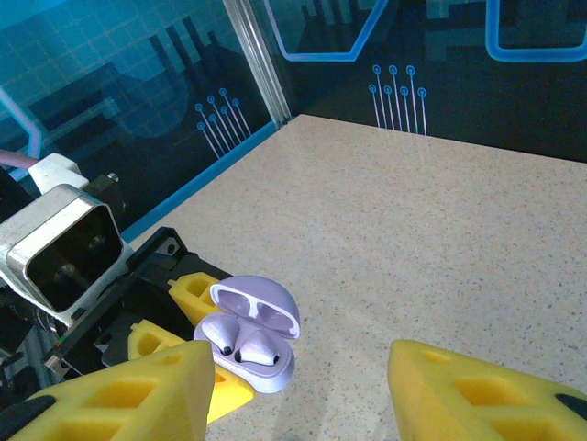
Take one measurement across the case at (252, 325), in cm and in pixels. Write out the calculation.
Real span ≈ 4.3 cm
Opposite edges: (235, 373), (270, 279)
Span in the image = √((270 - 235)² + (373 - 279)²) = 100 px
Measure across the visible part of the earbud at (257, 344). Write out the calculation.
Real span ≈ 1.3 cm
Opposite edges: (256, 363), (259, 331)
Span in the image = √((259 - 256)² + (363 - 331)²) = 32 px
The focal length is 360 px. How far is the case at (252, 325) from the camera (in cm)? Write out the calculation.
Distance from the camera = focal length × real span / span in the image = 360 × 4.3 / 100 = 15.5 cm
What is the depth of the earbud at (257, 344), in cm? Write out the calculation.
Distance from the camera = focal length × real span / span in the image = 360 × 1.3 / 32 = 14.6 cm
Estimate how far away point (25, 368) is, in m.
0.57
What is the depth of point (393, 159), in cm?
66.0
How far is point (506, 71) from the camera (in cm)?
50.8
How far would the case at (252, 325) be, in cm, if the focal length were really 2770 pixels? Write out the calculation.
Distance from the camera = focal length × real span / span in the image = 2770 × 4.3 / 100 = 119.1 cm
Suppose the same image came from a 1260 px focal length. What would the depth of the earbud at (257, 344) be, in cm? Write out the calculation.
Distance from the camera = focal length × real span / span in the image = 1260 × 1.3 / 32 = 51.2 cm
